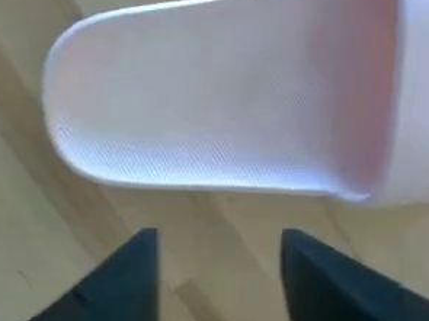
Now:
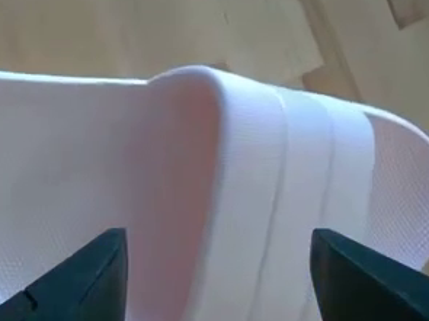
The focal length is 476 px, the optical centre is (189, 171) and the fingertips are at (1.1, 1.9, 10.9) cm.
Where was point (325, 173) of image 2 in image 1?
out of view
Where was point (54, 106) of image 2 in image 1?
[250, 13]
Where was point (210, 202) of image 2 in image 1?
[397, 61]
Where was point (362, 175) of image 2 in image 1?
out of view
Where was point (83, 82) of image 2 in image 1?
out of view
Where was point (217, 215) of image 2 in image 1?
[404, 70]
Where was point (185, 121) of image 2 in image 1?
out of view
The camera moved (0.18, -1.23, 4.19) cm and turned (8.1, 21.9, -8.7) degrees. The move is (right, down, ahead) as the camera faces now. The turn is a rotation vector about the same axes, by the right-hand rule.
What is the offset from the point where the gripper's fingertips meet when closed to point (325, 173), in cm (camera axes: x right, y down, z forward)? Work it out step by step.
In image 1: out of view, so can't triangulate
Estimated depth: about 15.1 cm
Right of the camera = (x - centre x) * depth / focal length = (325 - 189) * 15.1 / 476 = 4.3 cm
Down from the camera = (y - centre y) * depth / focal length = (173 - 171) * 15.1 / 476 = 0.1 cm
Offset = (right, down, depth) - fingertips = (4.3, 0.1, 15.1) - (1.1, 1.9, 10.9) = (3.2, -1.8, 4.2) cm
Between the fingers? no
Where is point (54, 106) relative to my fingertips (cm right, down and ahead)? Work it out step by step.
In image 1: (250, 13)
Lens distortion: small
Without the rotation = (250, 13) rotated by (-8.1, -21.9, 8.7) degrees = (85, 80)
Shift in x = 85 - 54 = 31 px
Pixels from centre = 85 - 189 = -104 px
Depth = (focal length * move right - pixels from centre * move ahead) / shift = (476 * 0.18 - (-104) * 4.19) / 31 = (85.68 - (-435.76)) / 31 = 521.44 / 31 = 16.8 cm
Right of the camera = (x - centre x) * depth / focal length = (54 - 189) * 16.8 / 476 = -4.8 cm
Down from the camera = (y - centre y) * depth / focal length = (106 - 171) * 16.8 / 476 = -2.3 cm
Offset = (right, down, depth) - fingertips = (-4.8, -2.3, 16.8) - (1.1, 1.9, 10.9) = (-5.9, -4.2, 5.9) cm
Between the fingers? no
